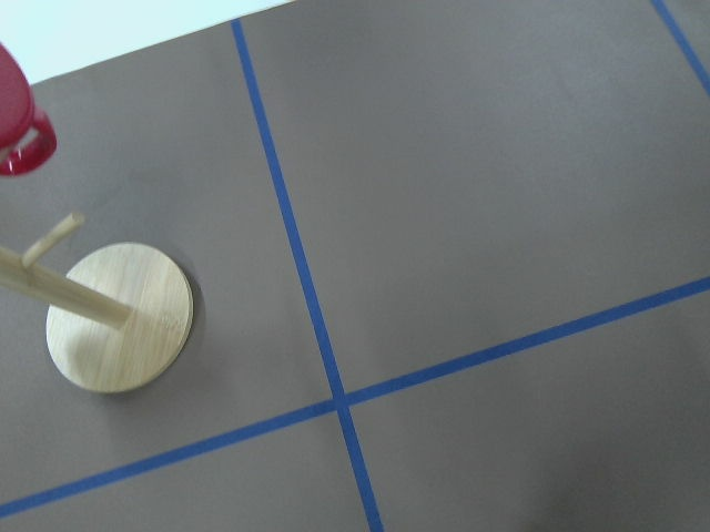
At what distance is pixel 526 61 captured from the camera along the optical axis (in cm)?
48.9

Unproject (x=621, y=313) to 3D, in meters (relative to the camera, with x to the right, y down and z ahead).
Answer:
(0.214, 0.035, 0.414)

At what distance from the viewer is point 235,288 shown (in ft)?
1.472

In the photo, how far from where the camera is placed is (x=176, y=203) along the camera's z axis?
477 mm

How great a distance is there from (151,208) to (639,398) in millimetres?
443

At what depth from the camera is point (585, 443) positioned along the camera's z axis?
389mm

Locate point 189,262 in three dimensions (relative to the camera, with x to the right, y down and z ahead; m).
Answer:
(-0.148, -0.006, 0.460)

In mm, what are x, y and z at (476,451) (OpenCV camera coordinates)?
(92, 140, 394)

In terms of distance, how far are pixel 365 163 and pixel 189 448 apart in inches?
11.25

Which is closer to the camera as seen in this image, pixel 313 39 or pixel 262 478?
pixel 262 478

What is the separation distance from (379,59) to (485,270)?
0.234m

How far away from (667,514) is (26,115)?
0.462m

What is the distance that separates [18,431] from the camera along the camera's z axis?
42.8cm

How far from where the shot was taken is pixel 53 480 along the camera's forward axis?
414mm

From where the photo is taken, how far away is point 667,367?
399 millimetres

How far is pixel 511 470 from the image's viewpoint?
1.272ft

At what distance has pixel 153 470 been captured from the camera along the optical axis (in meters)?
0.410

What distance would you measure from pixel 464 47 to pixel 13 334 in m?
0.492

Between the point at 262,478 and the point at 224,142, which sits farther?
the point at 224,142

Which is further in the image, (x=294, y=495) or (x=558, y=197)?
(x=558, y=197)

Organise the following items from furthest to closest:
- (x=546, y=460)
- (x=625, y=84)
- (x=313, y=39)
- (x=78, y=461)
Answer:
(x=313, y=39), (x=625, y=84), (x=78, y=461), (x=546, y=460)

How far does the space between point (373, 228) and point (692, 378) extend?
0.278 meters

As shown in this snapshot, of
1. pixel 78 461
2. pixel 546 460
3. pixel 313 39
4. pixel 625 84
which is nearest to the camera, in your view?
pixel 546 460
